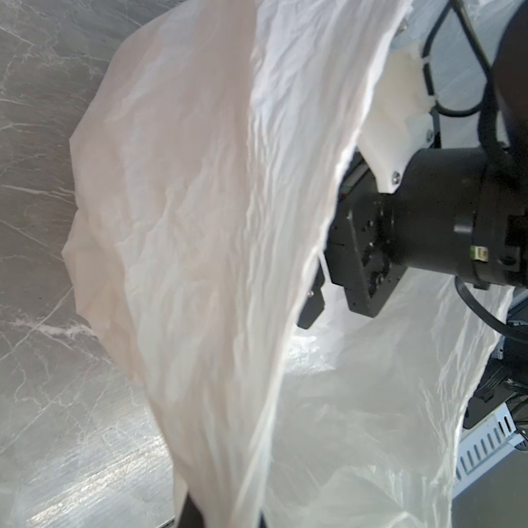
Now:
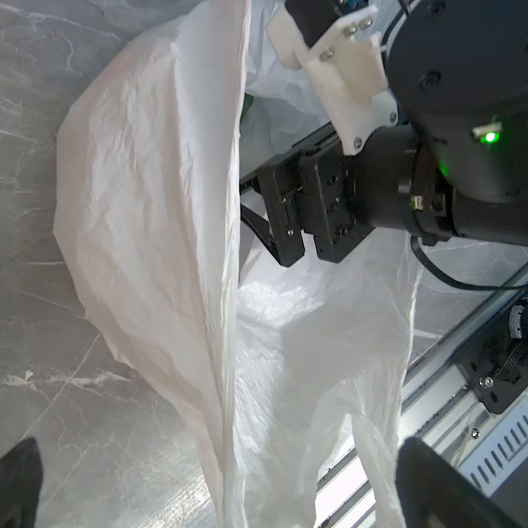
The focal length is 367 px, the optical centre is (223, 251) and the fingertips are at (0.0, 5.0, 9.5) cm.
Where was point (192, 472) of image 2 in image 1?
[161, 446]
